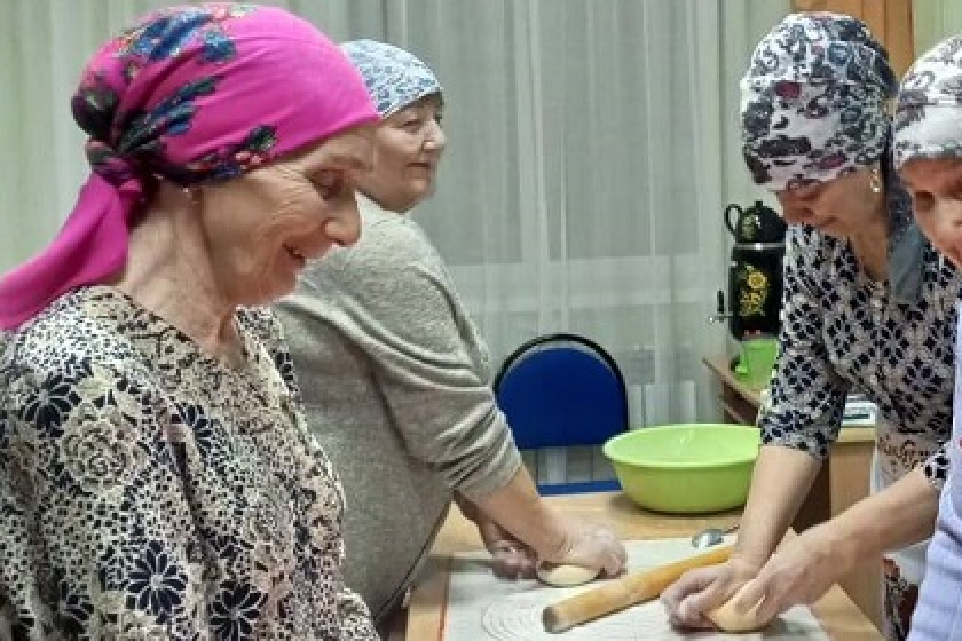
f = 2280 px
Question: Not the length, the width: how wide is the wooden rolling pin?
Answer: about 0.04 m

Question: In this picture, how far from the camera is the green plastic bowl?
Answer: about 3.75 m

